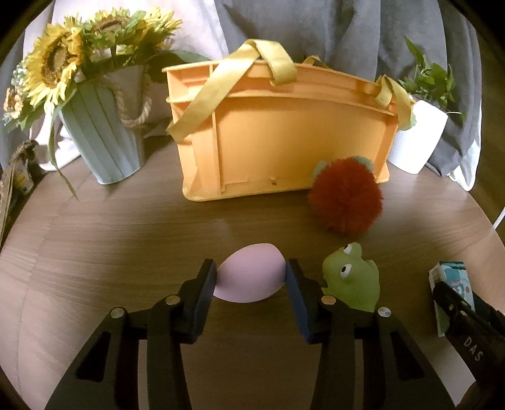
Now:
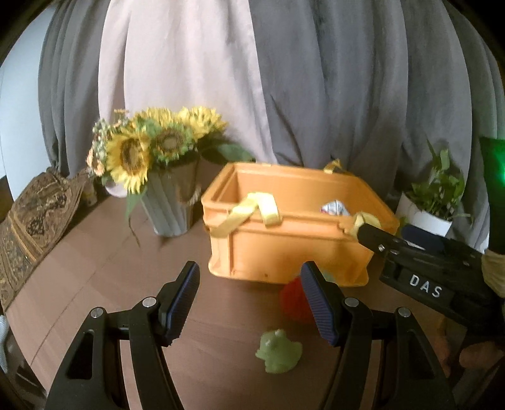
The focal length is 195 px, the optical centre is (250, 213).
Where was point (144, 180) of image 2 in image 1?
[71, 75]
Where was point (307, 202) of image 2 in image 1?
hidden
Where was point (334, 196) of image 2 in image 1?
hidden
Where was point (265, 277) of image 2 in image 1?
[273, 185]
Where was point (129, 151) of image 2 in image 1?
[54, 57]
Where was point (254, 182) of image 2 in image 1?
hidden
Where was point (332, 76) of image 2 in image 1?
out of view
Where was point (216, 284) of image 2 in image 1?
[203, 216]
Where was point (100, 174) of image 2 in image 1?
[18, 114]
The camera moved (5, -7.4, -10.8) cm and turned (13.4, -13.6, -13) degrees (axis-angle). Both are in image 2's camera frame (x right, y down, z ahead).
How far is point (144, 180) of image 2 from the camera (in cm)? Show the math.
Match in image 1: (71, 75)
Lens distortion: too large to triangulate
Estimated depth ≈ 23.7 cm
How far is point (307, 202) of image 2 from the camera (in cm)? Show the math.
Match in image 1: hidden, so can't triangulate
Estimated depth ≈ 40.8 cm
